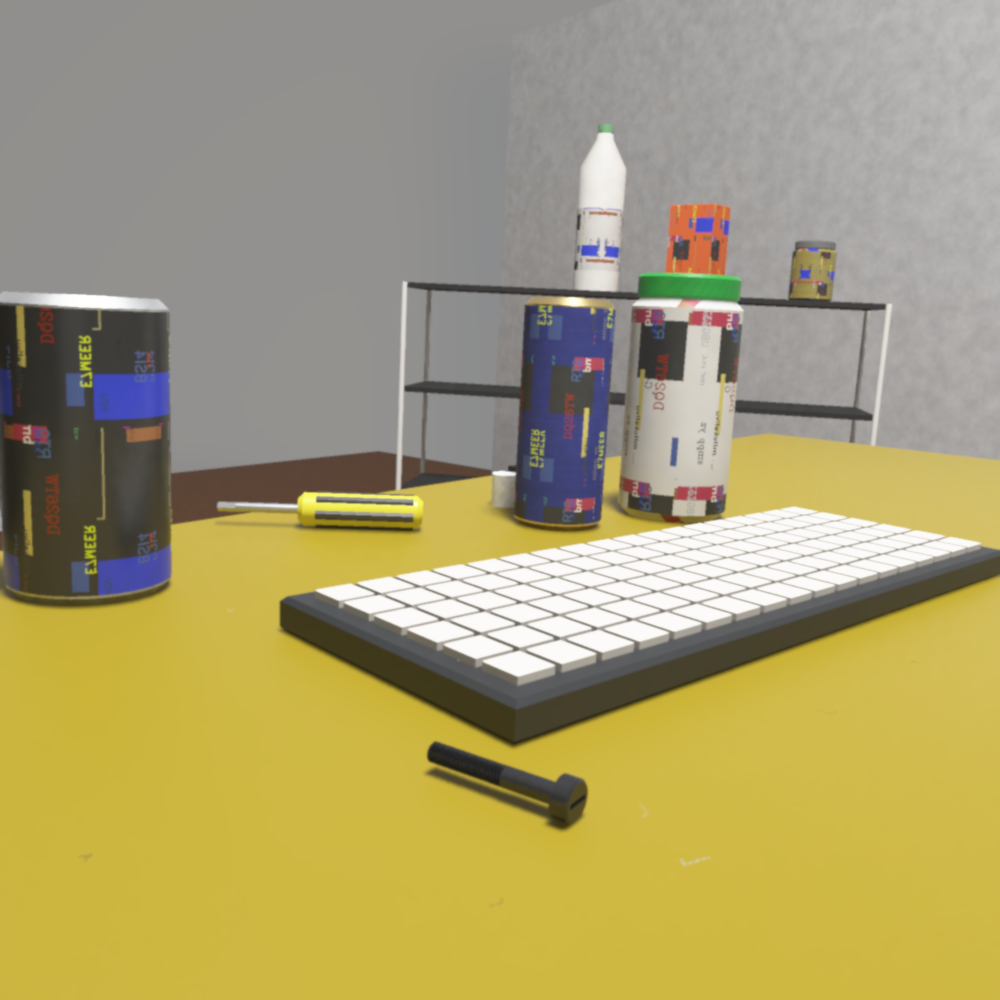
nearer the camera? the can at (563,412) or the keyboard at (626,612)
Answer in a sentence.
Comparing how far the can at (563,412) and the keyboard at (626,612) are from the camera, the nearer is the keyboard.
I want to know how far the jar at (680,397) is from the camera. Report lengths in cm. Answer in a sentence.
The camera sees the jar at (680,397) at a depth of 60.6 centimetres.
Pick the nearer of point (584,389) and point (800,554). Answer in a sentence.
Point (584,389) and point (800,554) differ in depth, and the closer of them is point (800,554).
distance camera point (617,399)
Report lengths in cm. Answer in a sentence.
The camera depth at point (617,399) is 188.7 centimetres.
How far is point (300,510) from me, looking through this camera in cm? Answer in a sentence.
The camera is separated from point (300,510) by 55.2 centimetres.
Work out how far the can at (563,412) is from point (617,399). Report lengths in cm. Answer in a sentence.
A straight line from the can at (563,412) to point (617,399) would be 134.1 centimetres long.
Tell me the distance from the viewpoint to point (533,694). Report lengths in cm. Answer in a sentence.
The distance between the lens and point (533,694) is 29.2 centimetres.
